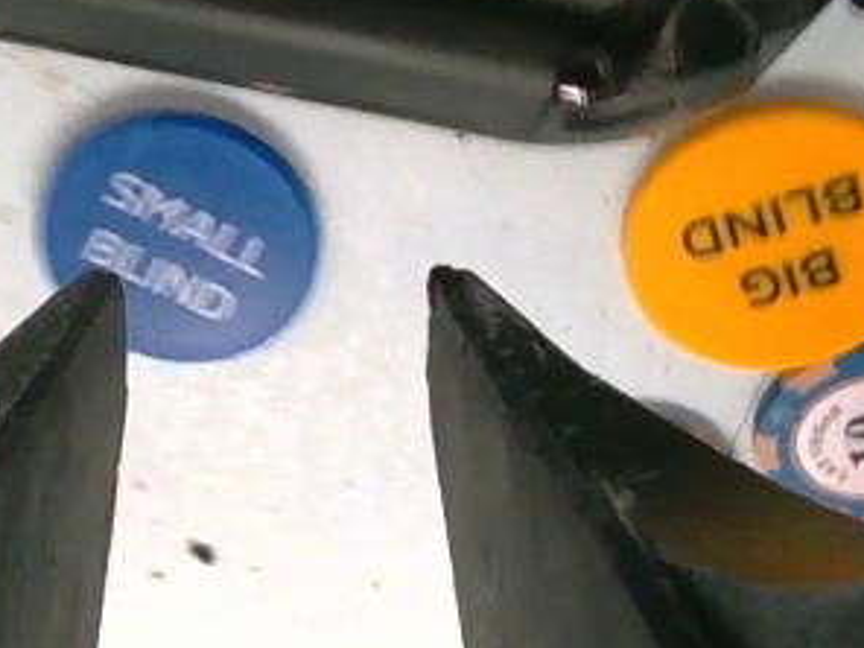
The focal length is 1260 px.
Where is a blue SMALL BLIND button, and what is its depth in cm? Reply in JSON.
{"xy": [179, 202], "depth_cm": 21.3}
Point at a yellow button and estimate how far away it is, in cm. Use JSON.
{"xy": [780, 229], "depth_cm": 20.1}
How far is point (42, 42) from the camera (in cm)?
18.6
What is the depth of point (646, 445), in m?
0.091
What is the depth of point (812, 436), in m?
0.220
